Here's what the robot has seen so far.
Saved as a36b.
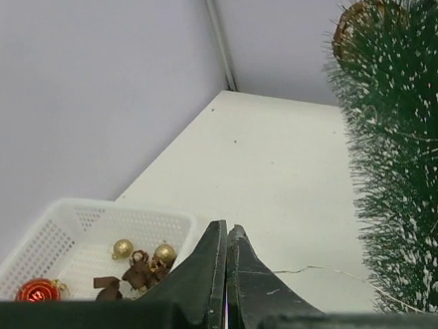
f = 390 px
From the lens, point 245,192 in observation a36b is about 83.7 cm away.
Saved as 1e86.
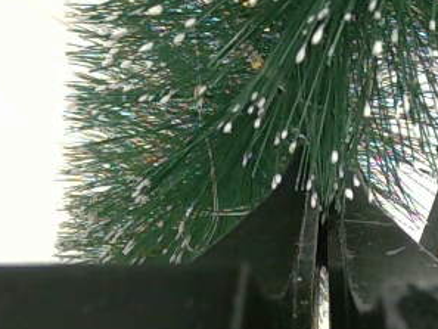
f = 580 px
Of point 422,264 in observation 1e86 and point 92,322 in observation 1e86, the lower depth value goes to point 92,322 in observation 1e86.
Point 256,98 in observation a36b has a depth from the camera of 110.5 cm.
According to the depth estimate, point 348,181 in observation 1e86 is 11.3 cm from the camera.
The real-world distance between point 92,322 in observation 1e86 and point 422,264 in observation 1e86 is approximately 5.4 cm.
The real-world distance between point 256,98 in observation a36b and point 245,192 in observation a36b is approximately 36.7 cm.
